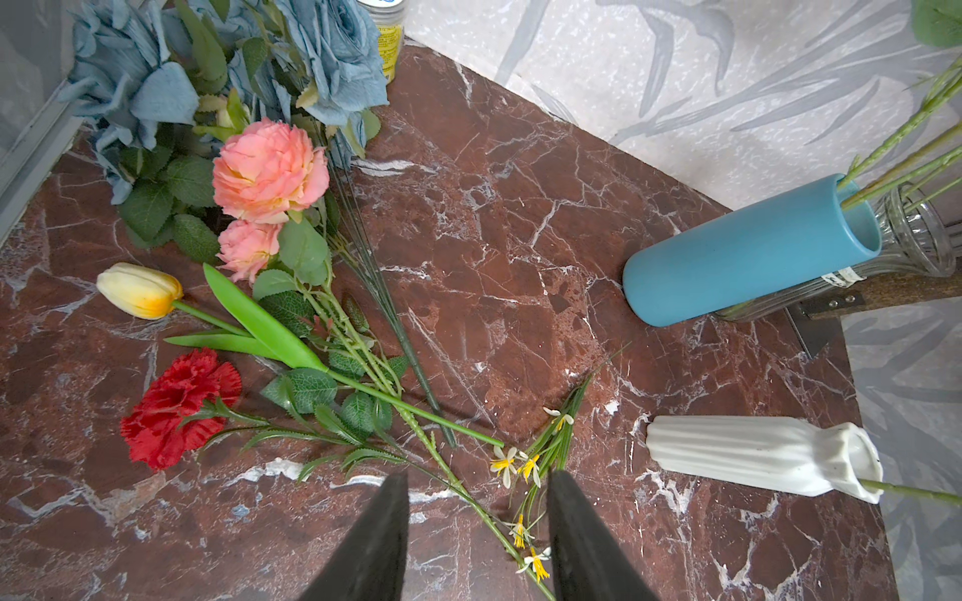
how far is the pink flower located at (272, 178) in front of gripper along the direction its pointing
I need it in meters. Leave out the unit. 0.159
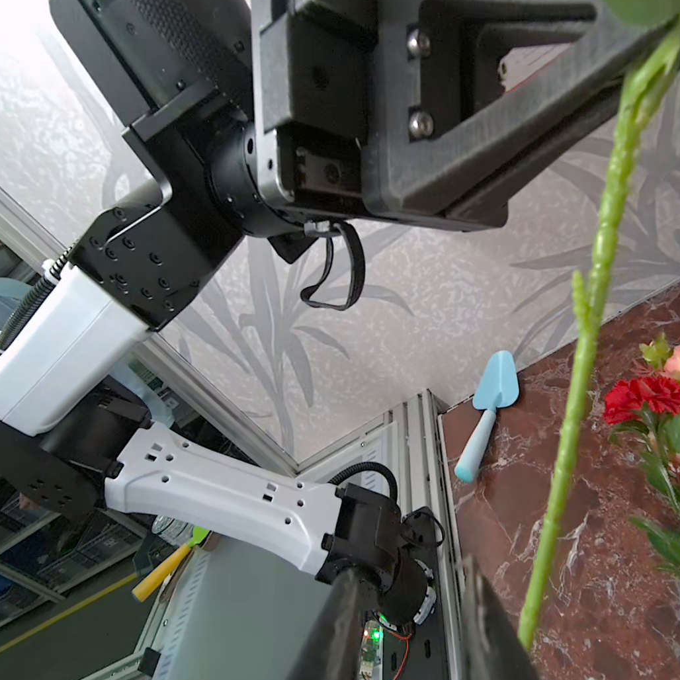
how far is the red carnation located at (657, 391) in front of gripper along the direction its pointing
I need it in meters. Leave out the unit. 0.266
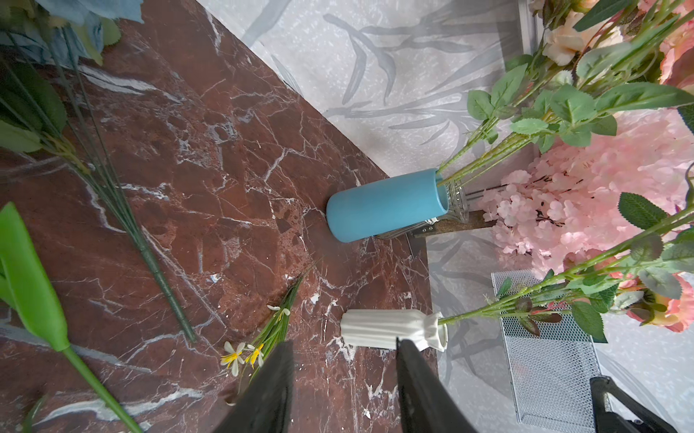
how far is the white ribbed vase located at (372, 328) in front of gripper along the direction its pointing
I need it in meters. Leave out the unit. 0.216
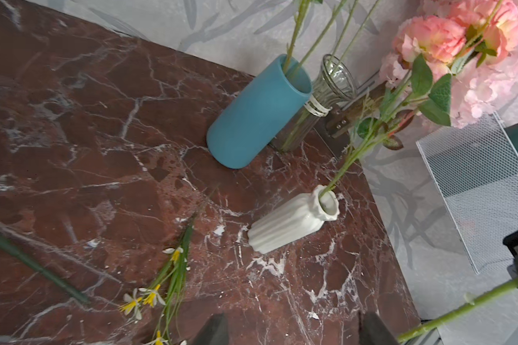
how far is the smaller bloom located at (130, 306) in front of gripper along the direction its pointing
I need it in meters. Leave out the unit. 0.155
